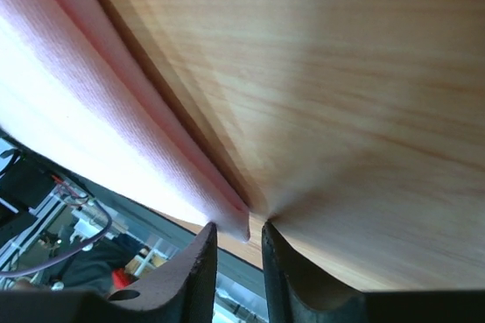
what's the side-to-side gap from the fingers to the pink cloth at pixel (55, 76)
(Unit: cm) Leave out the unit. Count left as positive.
+4.5
